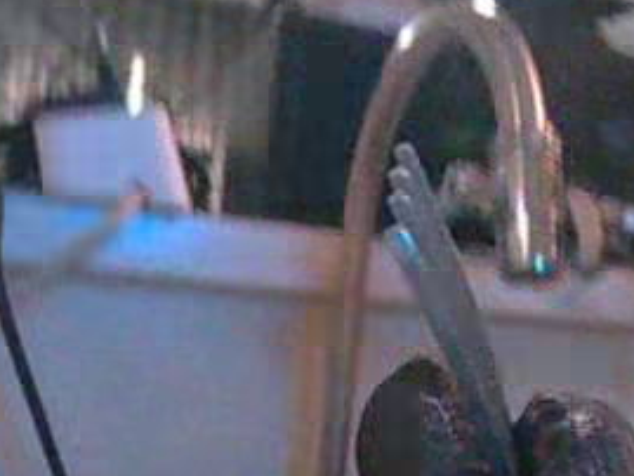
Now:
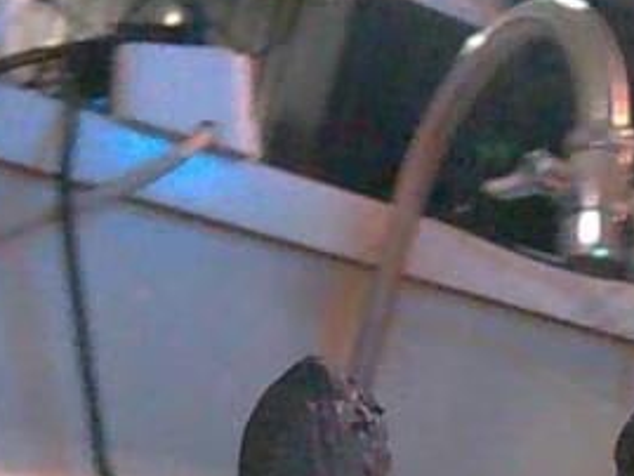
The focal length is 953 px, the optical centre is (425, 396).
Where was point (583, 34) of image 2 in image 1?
[492, 38]
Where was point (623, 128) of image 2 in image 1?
[543, 128]
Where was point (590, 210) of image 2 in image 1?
[522, 219]
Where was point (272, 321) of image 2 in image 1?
[241, 370]
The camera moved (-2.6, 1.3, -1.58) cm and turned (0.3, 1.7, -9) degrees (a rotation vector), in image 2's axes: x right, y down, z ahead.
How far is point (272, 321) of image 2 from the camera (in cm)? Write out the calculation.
Match in image 1: (241, 370)
Lens distortion: small
Corrected for the turn = (241, 370) rotated by (-0.3, -1.7, 9) degrees = (218, 344)
Shift in x = 218 - 272 = -54 px
Pixels from centre = 218 - 425 = -207 px
Depth = (focal length * move right - pixels from centre * move ahead) / shift = (953 * (-2.6) - (-207) * (-1.58)) / (-54) = (-2477.8 - 327.06) / (-54) = -2804.86 / (-54) = 51.9 cm
